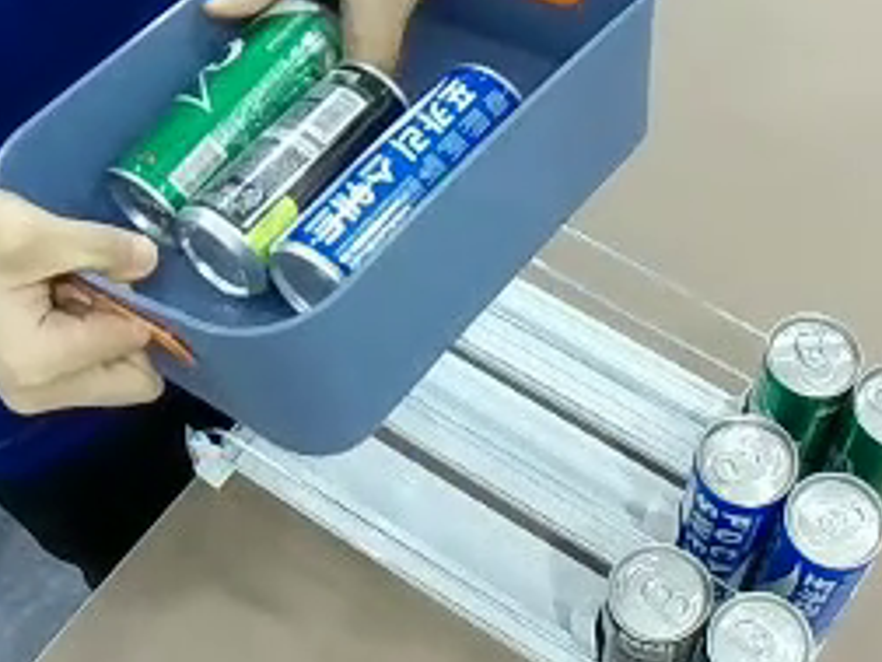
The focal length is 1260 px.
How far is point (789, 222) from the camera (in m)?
0.850
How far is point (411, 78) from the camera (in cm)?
63.6
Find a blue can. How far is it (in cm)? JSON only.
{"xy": [827, 541], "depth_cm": 59.2}
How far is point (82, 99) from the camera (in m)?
0.522
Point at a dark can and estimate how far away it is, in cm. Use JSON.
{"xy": [236, 222], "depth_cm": 52.2}
